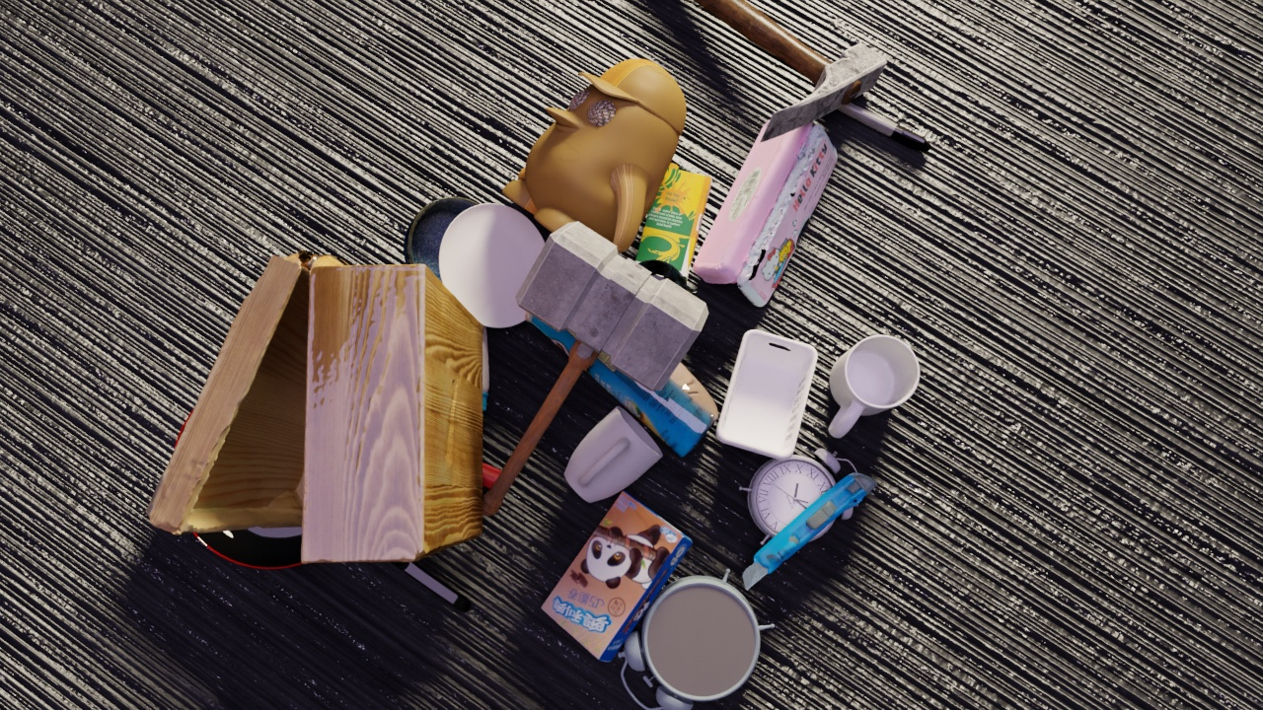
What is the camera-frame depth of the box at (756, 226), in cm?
98.5
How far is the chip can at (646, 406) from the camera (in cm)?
96.5
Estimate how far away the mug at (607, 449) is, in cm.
93.4
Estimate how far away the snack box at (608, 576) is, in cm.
93.8
